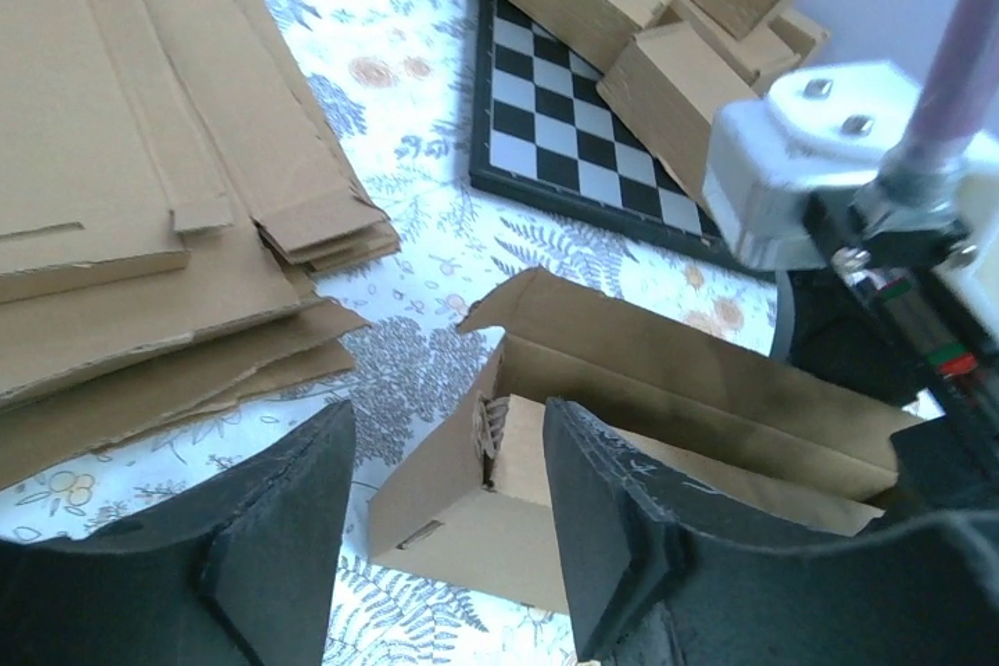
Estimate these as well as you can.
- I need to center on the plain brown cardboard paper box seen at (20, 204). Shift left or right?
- From what I can see, left.
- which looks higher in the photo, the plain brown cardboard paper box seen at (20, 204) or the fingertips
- In the photo, the plain brown cardboard paper box seen at (20, 204) appears higher than the fingertips.
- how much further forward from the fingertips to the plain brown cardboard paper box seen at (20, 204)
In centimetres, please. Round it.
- About 15 centimetres, forward only.
